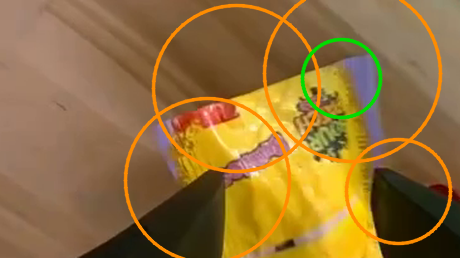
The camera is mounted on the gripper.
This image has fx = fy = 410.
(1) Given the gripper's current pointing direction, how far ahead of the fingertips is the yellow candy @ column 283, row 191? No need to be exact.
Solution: 1 centimeter.
